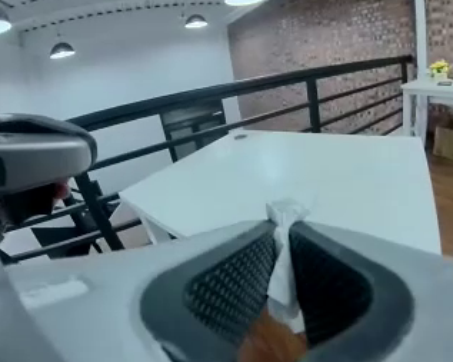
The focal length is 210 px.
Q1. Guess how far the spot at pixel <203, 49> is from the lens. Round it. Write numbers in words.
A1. five hundred ten centimetres

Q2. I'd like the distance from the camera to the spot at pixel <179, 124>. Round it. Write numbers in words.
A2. five hundred ninety-seven centimetres

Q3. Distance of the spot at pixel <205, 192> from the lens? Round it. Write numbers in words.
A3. sixty-one centimetres

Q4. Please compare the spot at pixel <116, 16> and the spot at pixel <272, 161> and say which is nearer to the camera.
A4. the spot at pixel <272, 161>

